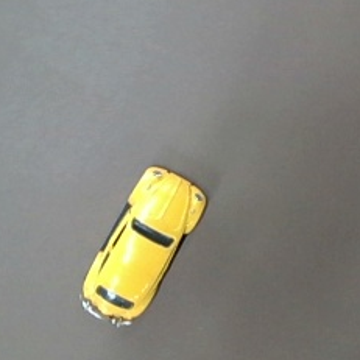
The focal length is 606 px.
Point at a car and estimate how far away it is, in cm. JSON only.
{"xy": [142, 247], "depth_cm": 38.7}
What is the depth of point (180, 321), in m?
0.428
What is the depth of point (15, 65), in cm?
39.6
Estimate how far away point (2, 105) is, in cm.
39.9
